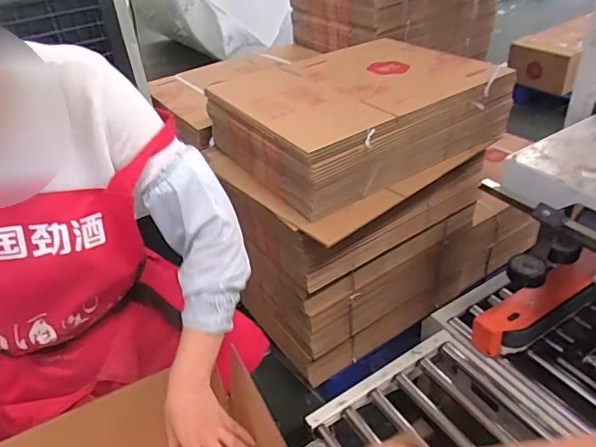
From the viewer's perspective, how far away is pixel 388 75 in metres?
1.42

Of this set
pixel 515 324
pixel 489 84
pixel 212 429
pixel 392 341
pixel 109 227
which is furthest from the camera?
pixel 392 341

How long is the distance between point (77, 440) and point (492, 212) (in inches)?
60.49

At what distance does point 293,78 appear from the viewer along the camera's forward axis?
148.0 cm

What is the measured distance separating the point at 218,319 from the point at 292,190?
0.59 metres

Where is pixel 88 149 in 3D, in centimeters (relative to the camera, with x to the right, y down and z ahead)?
(-24.3, -8.6, 55.9)

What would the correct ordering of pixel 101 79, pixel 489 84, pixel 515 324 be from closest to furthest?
1. pixel 101 79
2. pixel 515 324
3. pixel 489 84

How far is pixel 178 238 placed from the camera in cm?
67.6

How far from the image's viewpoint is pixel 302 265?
1.28 meters

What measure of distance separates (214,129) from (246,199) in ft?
0.93

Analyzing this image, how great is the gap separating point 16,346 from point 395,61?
49.91 inches

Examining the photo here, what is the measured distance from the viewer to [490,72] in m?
1.29

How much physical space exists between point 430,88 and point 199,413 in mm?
989

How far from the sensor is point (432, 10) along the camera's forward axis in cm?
196.3

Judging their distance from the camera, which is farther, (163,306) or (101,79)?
(163,306)

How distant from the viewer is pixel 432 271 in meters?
1.72

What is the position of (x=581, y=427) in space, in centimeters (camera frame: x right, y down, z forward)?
(62.4, 44.8, 106.2)

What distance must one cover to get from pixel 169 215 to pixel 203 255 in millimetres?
70

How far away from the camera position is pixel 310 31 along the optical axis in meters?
2.08

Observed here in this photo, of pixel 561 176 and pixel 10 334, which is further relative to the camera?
pixel 561 176

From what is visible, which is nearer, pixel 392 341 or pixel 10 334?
pixel 10 334

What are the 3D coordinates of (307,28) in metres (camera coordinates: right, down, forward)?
(0.040, -0.852, 2.105)

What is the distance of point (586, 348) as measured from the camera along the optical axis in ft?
4.03
